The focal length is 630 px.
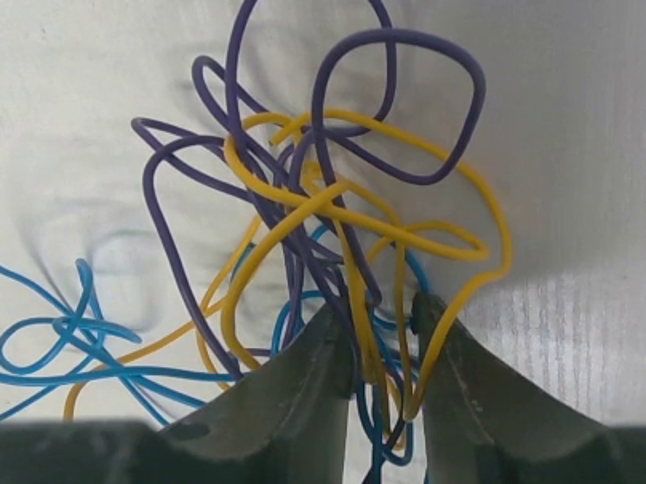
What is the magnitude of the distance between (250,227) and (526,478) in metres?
0.114

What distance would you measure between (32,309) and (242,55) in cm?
13.0

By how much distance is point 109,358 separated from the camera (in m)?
0.208

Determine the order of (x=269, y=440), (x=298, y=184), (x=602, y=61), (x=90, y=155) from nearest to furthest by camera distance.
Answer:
(x=269, y=440), (x=602, y=61), (x=298, y=184), (x=90, y=155)

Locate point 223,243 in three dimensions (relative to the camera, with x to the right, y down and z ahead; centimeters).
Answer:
(-2.5, 0.0, 16.4)

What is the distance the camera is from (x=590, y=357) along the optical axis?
0.448 feet

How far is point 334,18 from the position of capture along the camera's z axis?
4.70 inches

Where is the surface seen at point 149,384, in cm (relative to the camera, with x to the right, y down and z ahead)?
(-5.6, 4.6, 20.9)

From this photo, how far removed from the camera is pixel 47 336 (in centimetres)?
22.1

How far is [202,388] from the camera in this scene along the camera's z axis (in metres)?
0.203

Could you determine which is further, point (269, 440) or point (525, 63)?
point (525, 63)

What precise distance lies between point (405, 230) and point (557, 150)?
0.114 feet

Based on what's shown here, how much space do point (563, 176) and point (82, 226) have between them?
13.1 cm

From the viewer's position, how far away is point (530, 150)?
0.117 meters

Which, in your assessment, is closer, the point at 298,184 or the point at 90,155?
the point at 298,184

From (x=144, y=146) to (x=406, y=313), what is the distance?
0.076 metres

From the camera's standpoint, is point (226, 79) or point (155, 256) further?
point (155, 256)

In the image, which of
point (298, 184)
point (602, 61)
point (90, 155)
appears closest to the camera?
point (602, 61)

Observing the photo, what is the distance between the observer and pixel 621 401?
13.9 centimetres

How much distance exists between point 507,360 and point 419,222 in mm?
42

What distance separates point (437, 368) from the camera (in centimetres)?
11.4

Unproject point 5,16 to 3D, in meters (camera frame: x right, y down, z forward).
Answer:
(-0.074, -0.053, 0.152)

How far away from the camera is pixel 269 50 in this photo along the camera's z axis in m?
0.129
